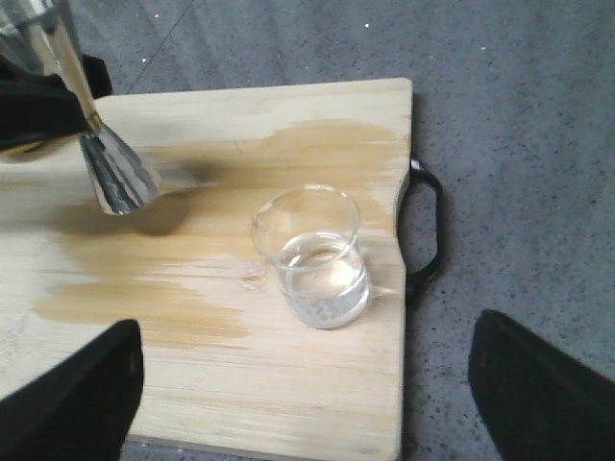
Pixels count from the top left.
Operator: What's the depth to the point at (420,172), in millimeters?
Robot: ~305 mm
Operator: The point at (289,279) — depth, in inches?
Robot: ~8.5 in
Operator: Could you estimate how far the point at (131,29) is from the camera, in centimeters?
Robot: ~55.1 cm
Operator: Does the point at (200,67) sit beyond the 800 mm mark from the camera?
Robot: Nope
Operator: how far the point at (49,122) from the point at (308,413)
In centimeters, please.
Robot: ~18.5 cm
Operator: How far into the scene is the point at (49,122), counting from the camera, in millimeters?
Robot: ~230 mm
